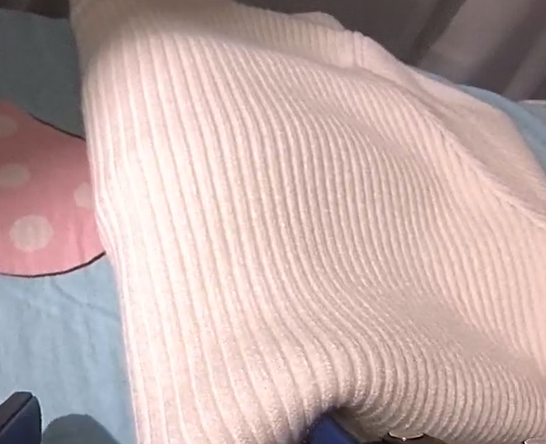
please estimate depth for pixel (200, 176)
A. 62 mm
B. 110 mm
C. 193 mm
Answer: C
Quick check: how far is pixel (183, 170) from pixel (126, 95)?
A. 65 mm
B. 44 mm
C. 29 mm
D. 96 mm
Answer: B
Let me know the depth of pixel (183, 170).
A. 387 mm
B. 99 mm
C. 196 mm
D. 50 mm
Answer: C
depth of pixel (411, 43)
A. 1119 mm
B. 574 mm
C. 2179 mm
Answer: B
